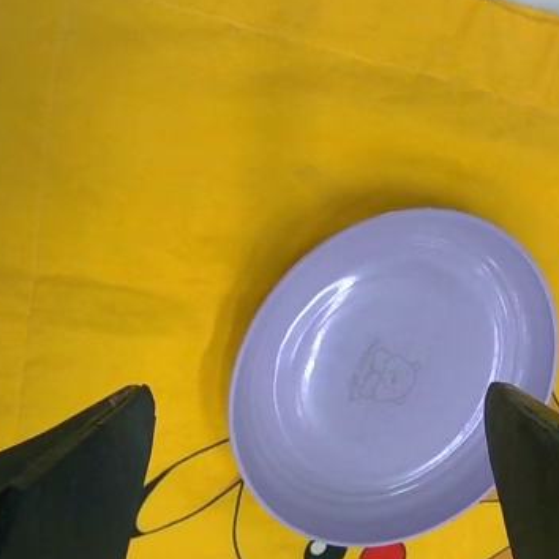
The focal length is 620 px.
Q: right shift needed to reach the lilac plate at (376, 346)? Answer yes or no.
A: Yes
Q: How far in the gripper's pointing direction does the lilac plate at (376, 346) lie beyond the fingertips in mm?
A: 132 mm
